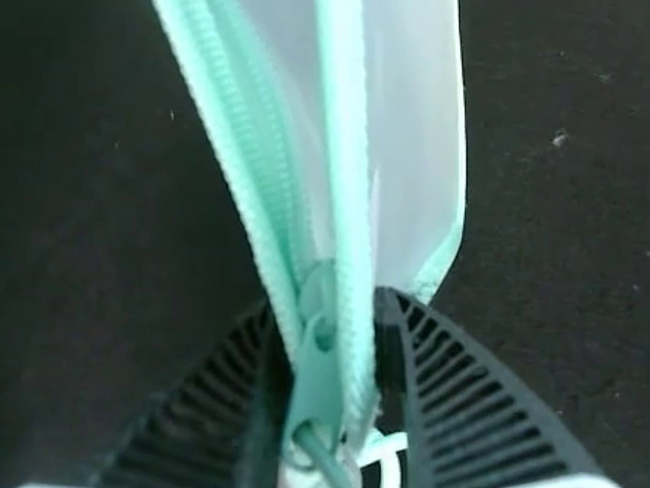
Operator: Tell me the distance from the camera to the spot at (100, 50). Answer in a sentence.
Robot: The estimated depth of the spot at (100, 50) from the camera is 33.1 cm.
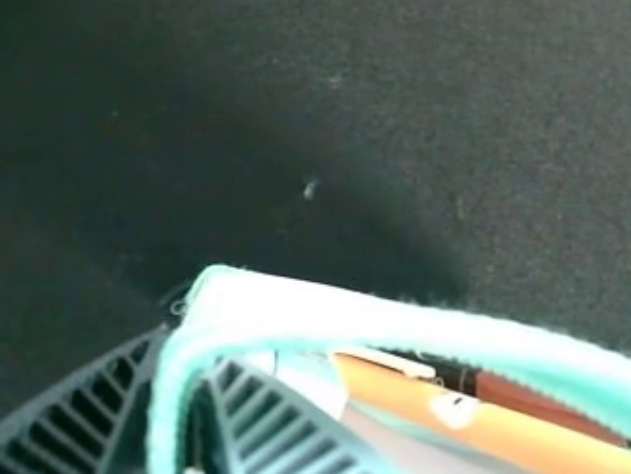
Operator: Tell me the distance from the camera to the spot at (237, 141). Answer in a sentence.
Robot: The estimated depth of the spot at (237, 141) from the camera is 25.9 cm.
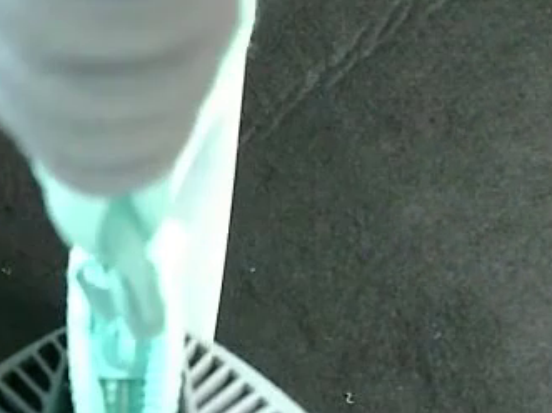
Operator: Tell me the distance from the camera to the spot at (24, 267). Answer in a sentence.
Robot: The estimated depth of the spot at (24, 267) from the camera is 31.1 cm.
